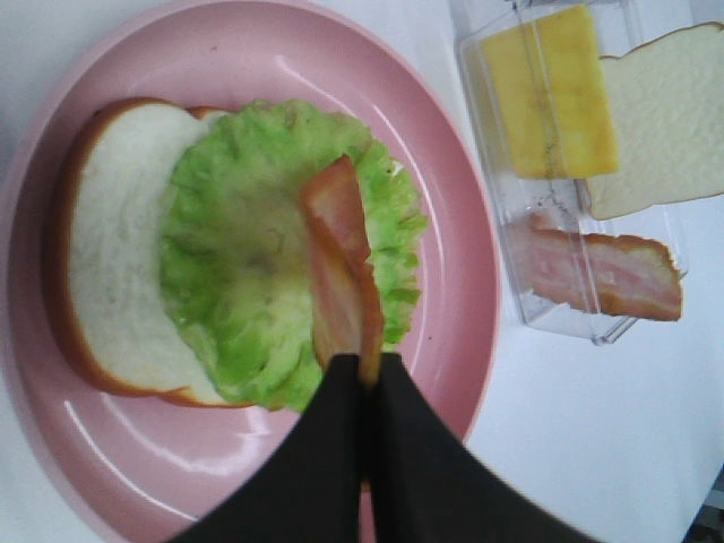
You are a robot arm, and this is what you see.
Does the plate at (141,464) come before or after the image centre in a left-to-right scan?

before

Pushing it away from the image centre, which direction does the plate at (141,464) go: right or left?

left

